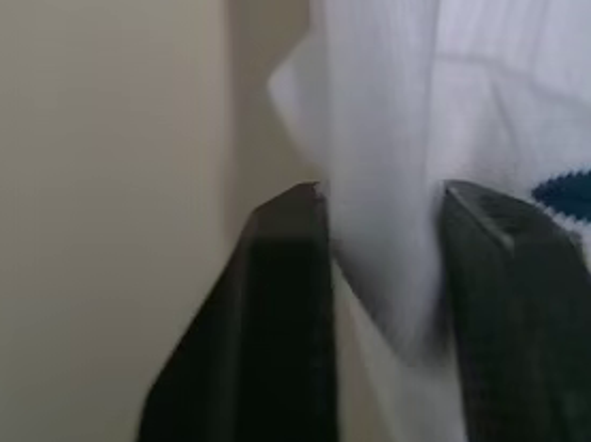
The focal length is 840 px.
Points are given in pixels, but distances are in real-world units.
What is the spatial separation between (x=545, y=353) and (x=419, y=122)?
0.127ft

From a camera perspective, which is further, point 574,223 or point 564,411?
point 574,223

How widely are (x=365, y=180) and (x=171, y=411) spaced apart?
3.7cm

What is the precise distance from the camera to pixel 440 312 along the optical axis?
3.46 inches

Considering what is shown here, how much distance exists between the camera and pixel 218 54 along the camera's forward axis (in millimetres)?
132

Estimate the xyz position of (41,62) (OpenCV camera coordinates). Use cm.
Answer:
(-4.0, -2.5, 13.3)

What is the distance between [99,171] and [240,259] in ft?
0.190

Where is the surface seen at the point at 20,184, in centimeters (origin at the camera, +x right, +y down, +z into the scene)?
(-4.2, -0.6, 12.9)

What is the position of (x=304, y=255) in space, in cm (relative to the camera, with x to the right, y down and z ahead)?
(0.1, 0.3, 7.7)

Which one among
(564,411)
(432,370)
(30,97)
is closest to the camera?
(564,411)

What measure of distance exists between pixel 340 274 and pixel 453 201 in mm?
23

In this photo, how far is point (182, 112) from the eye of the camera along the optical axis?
13.0 centimetres

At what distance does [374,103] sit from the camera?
98 mm

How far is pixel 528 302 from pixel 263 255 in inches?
0.92

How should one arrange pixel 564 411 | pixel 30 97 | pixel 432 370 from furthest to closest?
pixel 30 97
pixel 432 370
pixel 564 411

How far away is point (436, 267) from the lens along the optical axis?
9.0 centimetres

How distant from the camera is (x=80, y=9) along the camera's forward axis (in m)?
0.135

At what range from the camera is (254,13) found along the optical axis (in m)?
0.133

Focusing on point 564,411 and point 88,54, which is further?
point 88,54

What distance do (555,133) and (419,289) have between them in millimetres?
36

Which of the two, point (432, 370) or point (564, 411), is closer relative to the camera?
point (564, 411)

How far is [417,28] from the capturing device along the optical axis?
0.103m

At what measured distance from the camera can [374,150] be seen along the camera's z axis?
0.095 m
